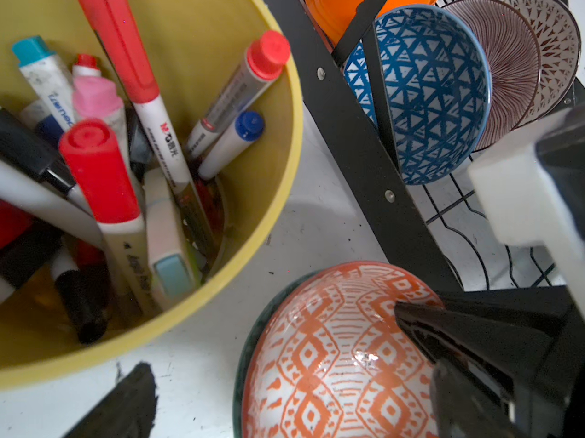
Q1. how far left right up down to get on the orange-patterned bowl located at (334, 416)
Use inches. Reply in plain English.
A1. Jog 0.9 inches to the right and 2.8 inches down.

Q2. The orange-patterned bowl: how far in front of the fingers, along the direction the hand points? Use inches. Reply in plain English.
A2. The orange-patterned bowl: 1.2 inches.

